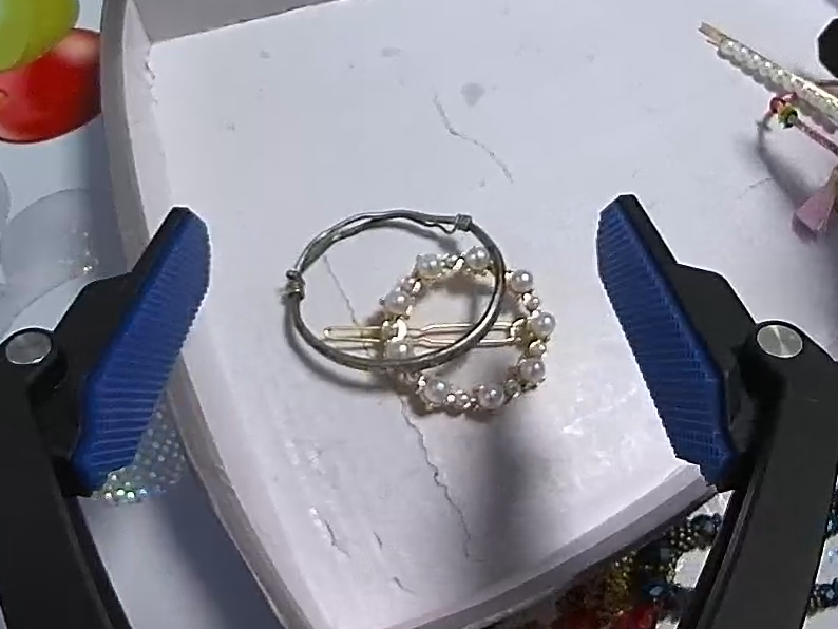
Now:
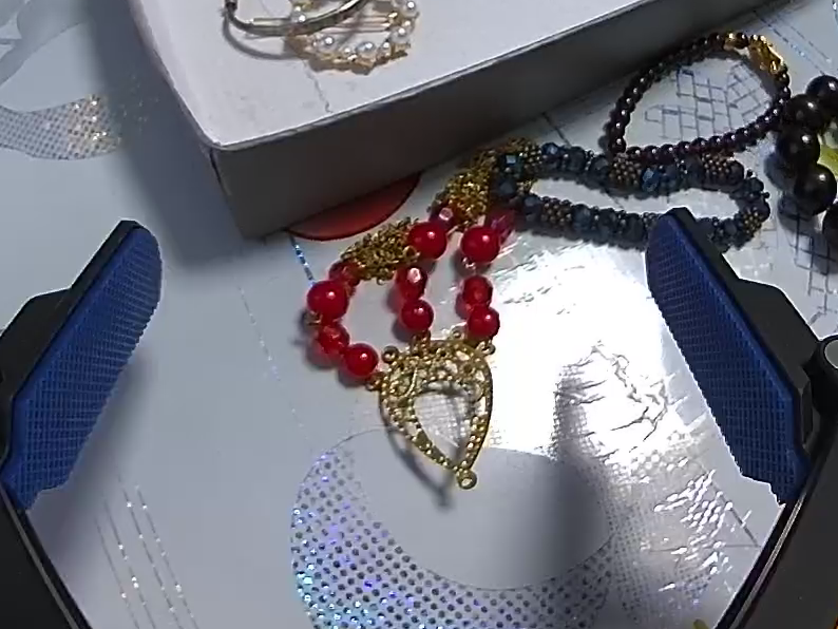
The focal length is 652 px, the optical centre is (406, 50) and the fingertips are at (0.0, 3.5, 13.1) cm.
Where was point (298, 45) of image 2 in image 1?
[394, 380]
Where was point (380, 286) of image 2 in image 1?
out of view
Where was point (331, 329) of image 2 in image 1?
out of view
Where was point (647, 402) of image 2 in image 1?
out of view
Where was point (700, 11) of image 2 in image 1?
out of view
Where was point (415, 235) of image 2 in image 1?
out of view
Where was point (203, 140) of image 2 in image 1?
out of view
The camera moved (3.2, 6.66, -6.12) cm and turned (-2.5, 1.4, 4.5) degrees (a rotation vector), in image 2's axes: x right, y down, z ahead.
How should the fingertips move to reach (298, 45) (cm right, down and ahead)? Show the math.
In image 1: (394, 380)
Lens distortion: large, but it mostly cancels out here
Corrected for the turn = (394, 380) rotated by (2.5, -1.4, -4.5) degrees = (403, 346)
Shift in y = 346 - 45 = 301 px
Pixels from centre = 346 - 50 = 296 px
Depth = (focal length * move down - pixels from centre * move ahead) / shift = (652 * 6.66 - 296 * (-6.12)) / 301 = (4342.32 - (-1811.52)) / 301 = 6153.84 / 301 = 20.4 cm
Right of the camera = (x - centre x) * depth / focal length = (298 - 406) * 20.4 / 652 = -3.4 cm
Down from the camera = (y - centre y) * depth / focal length = (45 - 50) * 20.4 / 652 = -0.2 cm
Offset = (right, down, depth) - fingertips = (-3.4, -0.2, 20.4) - (0.0, 3.5, 13.1) = (-3.4, -3.7, 7.3) cm
Is that point where the fingertips would close? no
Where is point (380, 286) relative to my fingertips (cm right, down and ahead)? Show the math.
In image 1: out of view, so can't triangulate
Depth by eye ~ 14.5 cm
Right of the camera ~ -0.6 cm
Down from the camera ~ 5.5 cm
Offset = (right, down, depth) - fingertips = (-0.6, 5.5, 14.5) - (0.0, 3.5, 13.1) = (-0.6, 2.0, 1.4) cm
Is that point where the fingertips would close? no
